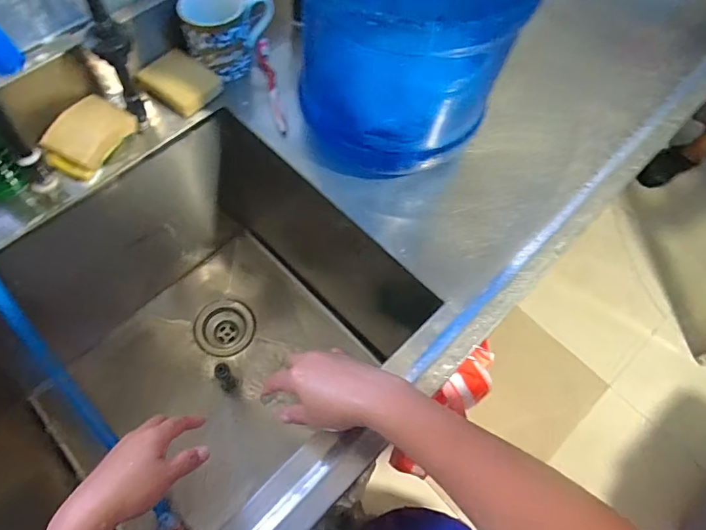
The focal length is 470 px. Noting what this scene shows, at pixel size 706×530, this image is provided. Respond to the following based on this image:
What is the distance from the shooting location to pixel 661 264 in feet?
5.652

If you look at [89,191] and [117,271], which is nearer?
[89,191]

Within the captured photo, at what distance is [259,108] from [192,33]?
0.437 feet

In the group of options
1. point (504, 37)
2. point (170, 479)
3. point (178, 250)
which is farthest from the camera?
point (178, 250)

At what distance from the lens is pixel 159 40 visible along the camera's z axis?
65.5cm

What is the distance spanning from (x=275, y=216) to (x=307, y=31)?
17.99 inches

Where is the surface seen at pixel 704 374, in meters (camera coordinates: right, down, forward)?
(1.044, 0.327, 1.512)

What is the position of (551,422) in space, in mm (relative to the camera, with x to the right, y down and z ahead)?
(631, 507, 1573)

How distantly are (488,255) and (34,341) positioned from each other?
61.3 centimetres

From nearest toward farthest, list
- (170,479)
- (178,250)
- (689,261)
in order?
(170,479) → (178,250) → (689,261)

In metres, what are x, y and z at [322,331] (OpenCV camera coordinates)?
(-0.062, 0.129, 0.903)

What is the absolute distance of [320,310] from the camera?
920 mm

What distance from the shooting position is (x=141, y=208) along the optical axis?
31.68 inches

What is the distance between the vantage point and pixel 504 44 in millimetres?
531

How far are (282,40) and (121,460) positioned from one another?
0.651 metres

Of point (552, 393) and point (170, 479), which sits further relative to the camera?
point (552, 393)

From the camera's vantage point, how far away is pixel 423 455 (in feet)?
1.242

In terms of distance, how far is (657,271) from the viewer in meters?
1.707

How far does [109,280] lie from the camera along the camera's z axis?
79.4 cm

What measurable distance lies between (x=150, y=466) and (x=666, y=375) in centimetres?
161.1

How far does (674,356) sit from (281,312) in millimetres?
1303

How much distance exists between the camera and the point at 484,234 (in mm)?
641

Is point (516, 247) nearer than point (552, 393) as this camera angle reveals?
Yes
